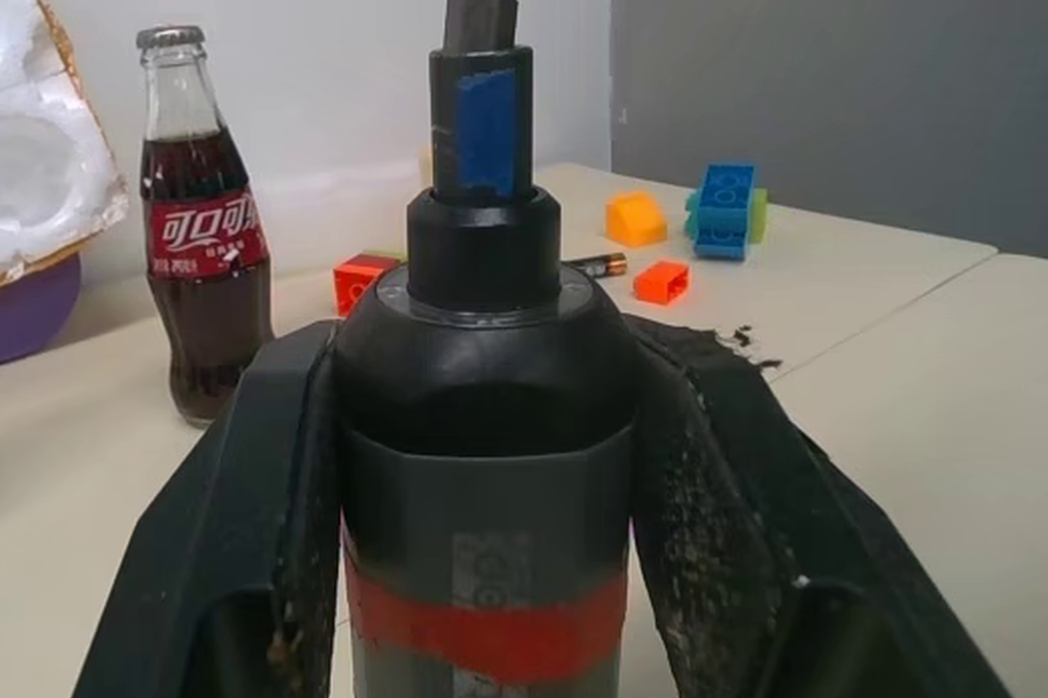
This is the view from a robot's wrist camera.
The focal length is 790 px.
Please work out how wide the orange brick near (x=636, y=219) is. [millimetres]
About 40mm across.
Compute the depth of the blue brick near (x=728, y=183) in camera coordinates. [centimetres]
It's about 52.4cm away.
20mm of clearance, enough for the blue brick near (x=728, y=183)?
no
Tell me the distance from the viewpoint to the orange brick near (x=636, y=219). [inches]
Roughly 21.8in from the viewpoint.
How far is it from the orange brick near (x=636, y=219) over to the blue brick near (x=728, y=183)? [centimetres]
Straight line: 6.5cm.
